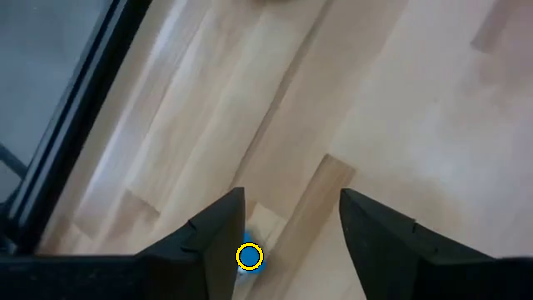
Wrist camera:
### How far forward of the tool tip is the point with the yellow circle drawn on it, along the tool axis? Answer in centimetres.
about 4.7 cm

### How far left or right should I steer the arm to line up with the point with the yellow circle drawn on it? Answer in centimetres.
2.3 cm to the left

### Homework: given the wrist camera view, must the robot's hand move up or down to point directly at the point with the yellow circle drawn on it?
down

